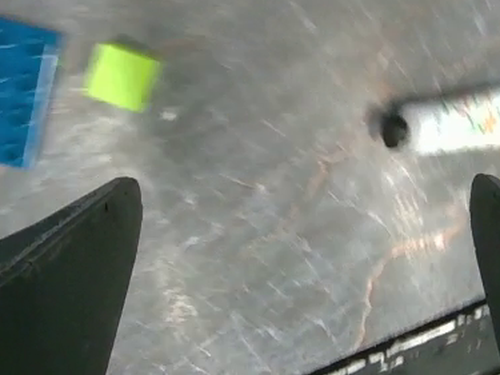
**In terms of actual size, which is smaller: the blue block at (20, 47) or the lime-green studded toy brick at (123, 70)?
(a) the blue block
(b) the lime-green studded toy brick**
(b) the lime-green studded toy brick

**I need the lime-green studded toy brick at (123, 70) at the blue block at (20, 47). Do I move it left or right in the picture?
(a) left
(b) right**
(a) left

